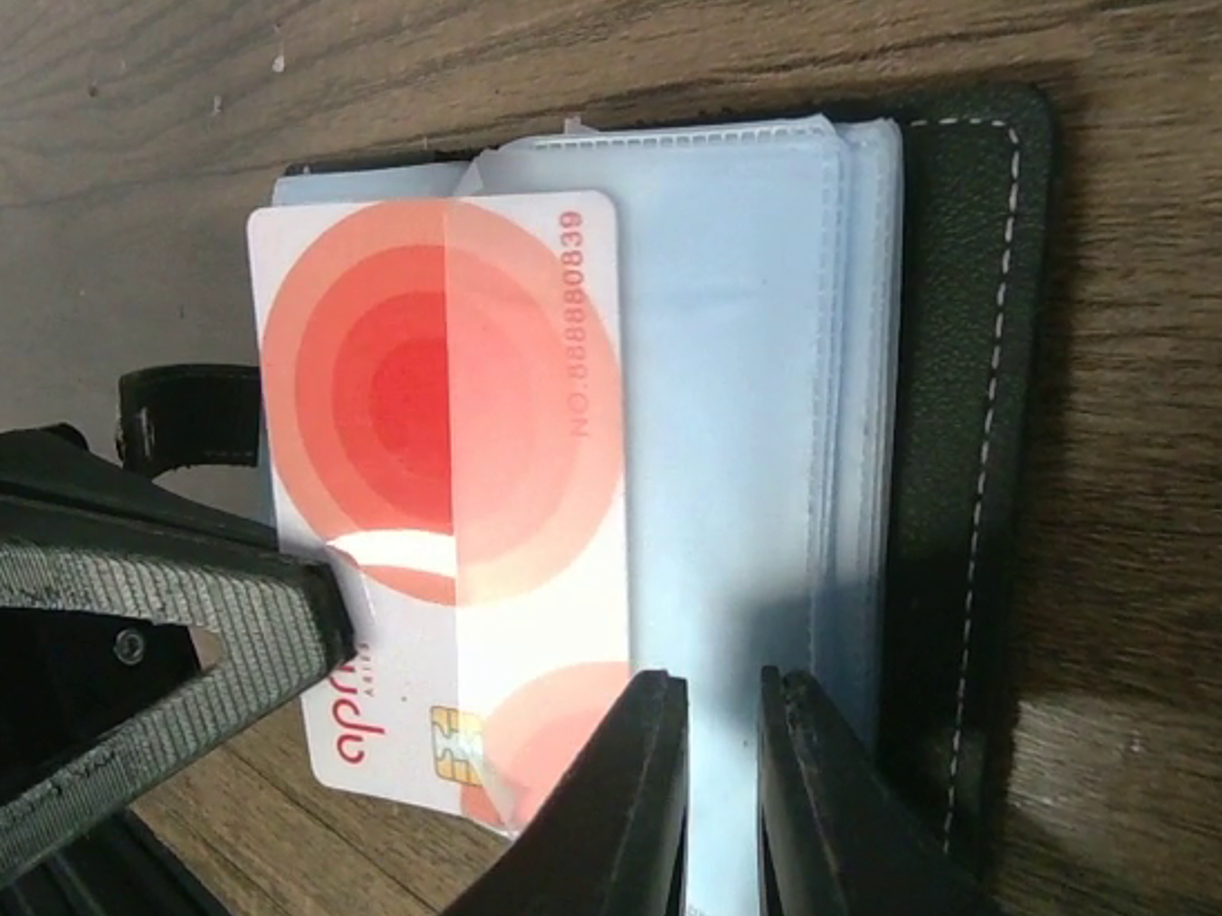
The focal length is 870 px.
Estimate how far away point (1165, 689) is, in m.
0.08
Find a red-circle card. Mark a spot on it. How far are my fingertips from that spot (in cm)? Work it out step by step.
Where the fingertips would meet: at (724, 725), depth ≈ 9.5 cm
Red-circle card: at (438, 334), depth ≈ 10.9 cm
Forward = object depth − fingertip depth = 10.9 − 9.5 = 1.4 cm
Right of the fingertips ≈ -3.6 cm
Down from the fingertips ≈ -4.4 cm
Distance = √(forward² + right² + down²) = √(1.4² + (-3.6)² + (-4.4)²) = 5.9 cm
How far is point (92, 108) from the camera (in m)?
0.26
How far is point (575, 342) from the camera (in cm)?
10.2
